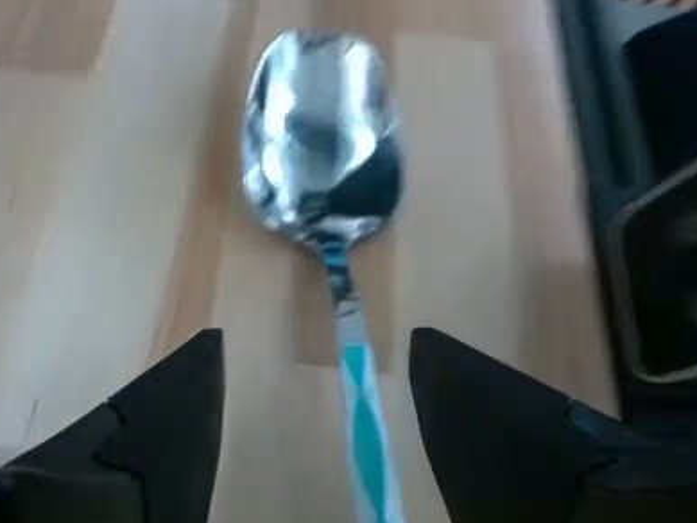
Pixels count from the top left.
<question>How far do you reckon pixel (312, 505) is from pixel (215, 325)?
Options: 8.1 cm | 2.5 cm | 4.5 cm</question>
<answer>4.5 cm</answer>
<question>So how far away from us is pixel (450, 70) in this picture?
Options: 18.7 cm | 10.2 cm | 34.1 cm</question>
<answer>18.7 cm</answer>
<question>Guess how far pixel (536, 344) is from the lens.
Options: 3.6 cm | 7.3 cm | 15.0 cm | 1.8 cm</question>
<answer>15.0 cm</answer>
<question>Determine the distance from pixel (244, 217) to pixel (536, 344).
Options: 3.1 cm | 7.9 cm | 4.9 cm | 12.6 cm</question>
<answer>7.9 cm</answer>
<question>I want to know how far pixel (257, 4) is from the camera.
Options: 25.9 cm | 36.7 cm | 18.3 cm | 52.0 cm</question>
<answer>18.3 cm</answer>
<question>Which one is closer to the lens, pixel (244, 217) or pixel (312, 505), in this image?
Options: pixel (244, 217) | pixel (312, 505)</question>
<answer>pixel (312, 505)</answer>
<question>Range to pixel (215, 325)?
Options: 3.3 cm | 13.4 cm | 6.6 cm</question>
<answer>13.4 cm</answer>
